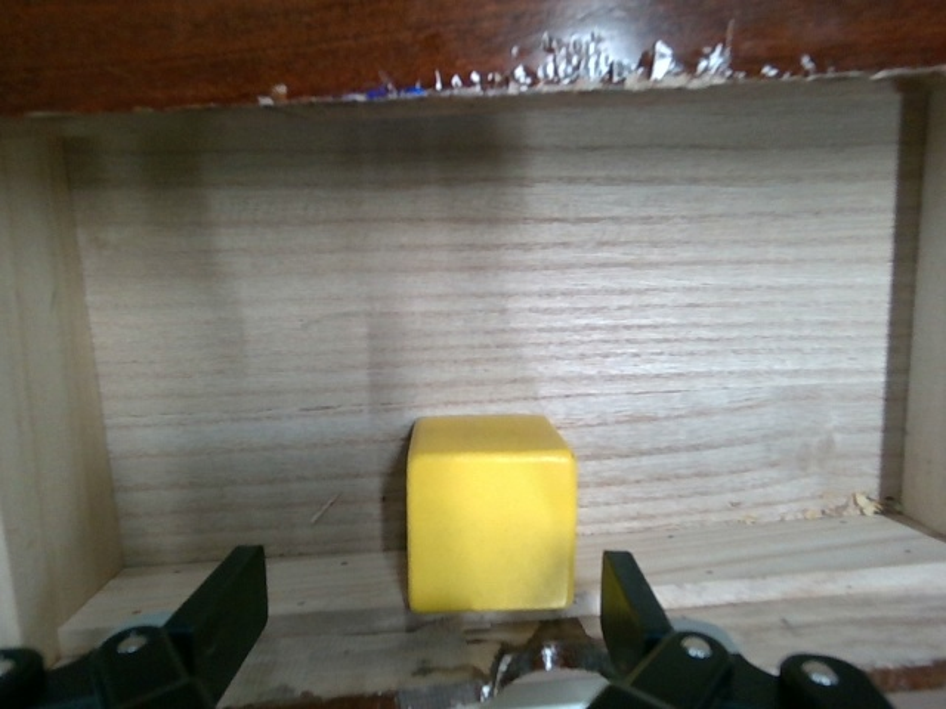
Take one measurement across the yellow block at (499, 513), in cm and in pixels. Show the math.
Real size ≈ 5.0 cm
Edges: (408, 513), (575, 513)
Apparent size = 575 - 408 = 167 px
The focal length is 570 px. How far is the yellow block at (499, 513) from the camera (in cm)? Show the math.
Distance = focal length * real size / apparent size = 570 * 5.0 / 167 = 17.1 cm
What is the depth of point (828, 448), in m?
0.23
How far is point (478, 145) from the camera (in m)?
0.20
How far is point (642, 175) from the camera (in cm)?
20.8
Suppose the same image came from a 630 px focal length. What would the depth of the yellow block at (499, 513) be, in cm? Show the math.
Distance = focal length * real size / apparent size = 630 * 5.0 / 167 = 18.9 cm
